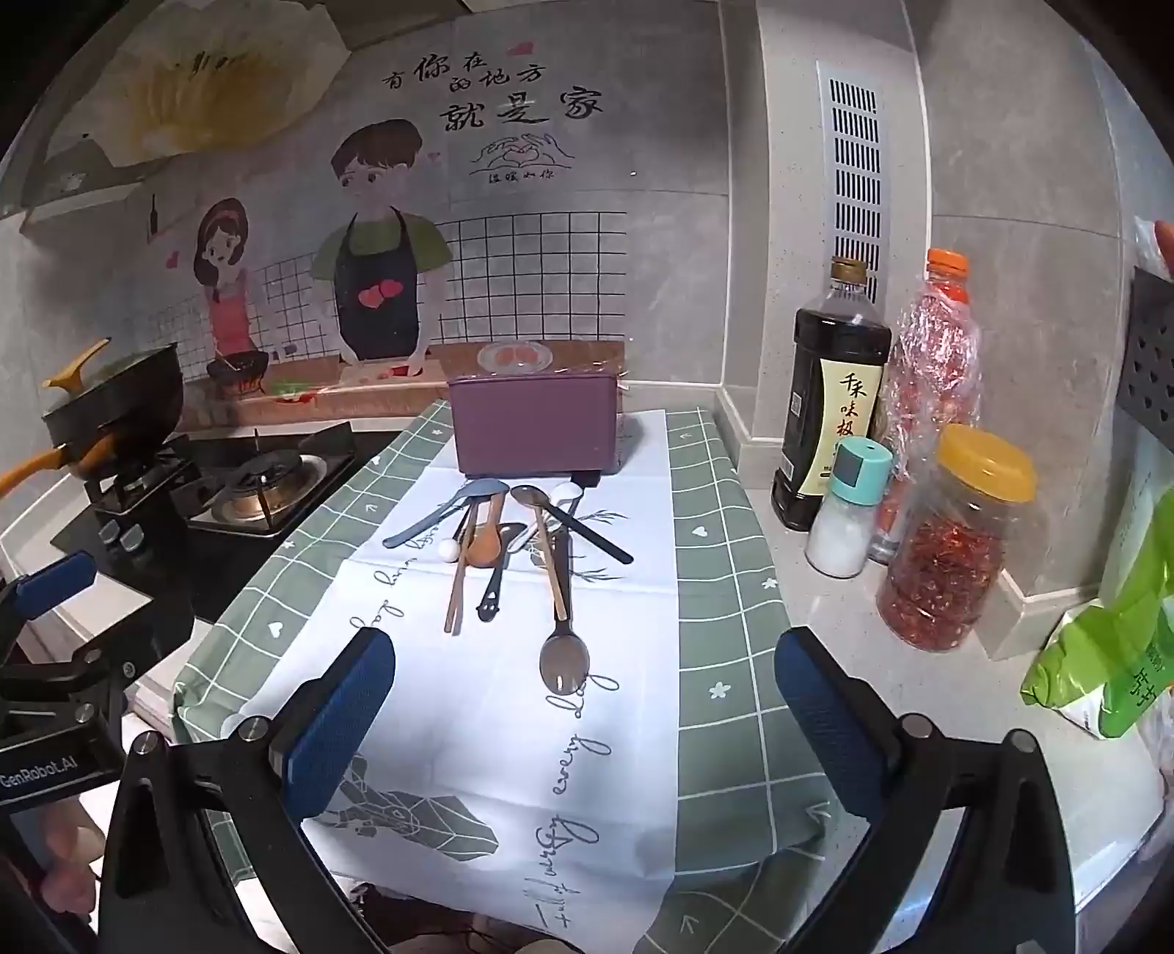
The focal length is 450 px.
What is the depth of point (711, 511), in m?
0.434
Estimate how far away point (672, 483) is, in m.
0.493
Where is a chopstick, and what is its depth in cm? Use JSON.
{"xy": [475, 505], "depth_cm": 46.8}
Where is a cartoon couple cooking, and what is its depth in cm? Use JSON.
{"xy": [368, 263], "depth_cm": 58.9}
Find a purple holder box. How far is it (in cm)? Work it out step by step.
Location: (527, 425)
Edges: (454, 429), (616, 420)
Span in pixels = √((616 − 454)² + (429 − 420)²) = 162 px
True span ≈ 17.8 cm
Distance from the camera = focal length × true span ÷ span in pixels = 450 × 17.8 ÷ 162 = 49.4 cm
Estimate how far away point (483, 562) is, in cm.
37.9
